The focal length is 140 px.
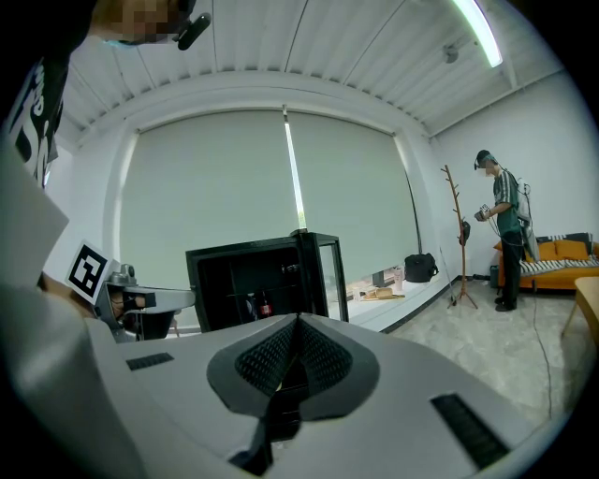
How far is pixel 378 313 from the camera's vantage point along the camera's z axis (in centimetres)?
111.0

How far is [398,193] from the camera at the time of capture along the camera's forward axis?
1.624 meters

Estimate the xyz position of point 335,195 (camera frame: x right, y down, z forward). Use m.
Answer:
(0.345, -0.439, 1.318)

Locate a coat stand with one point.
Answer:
(461, 249)

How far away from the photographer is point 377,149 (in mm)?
1592

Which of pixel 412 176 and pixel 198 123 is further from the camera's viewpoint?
pixel 412 176

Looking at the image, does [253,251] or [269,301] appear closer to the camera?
[253,251]

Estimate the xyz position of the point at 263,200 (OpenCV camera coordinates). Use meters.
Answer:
(-0.304, -0.328, 1.131)

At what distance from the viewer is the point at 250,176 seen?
111.5 cm

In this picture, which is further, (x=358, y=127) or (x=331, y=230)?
(x=358, y=127)

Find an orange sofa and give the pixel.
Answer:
[562,254]

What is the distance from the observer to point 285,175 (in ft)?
3.936

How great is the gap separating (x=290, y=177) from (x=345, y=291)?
1034 millimetres

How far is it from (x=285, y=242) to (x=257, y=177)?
3.103 ft

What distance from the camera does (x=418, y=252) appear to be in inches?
66.37

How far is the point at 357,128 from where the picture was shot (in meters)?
1.529

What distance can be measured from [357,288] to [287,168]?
136.2 cm

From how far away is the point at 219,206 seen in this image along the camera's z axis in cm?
103.2

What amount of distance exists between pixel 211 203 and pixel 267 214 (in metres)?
0.473
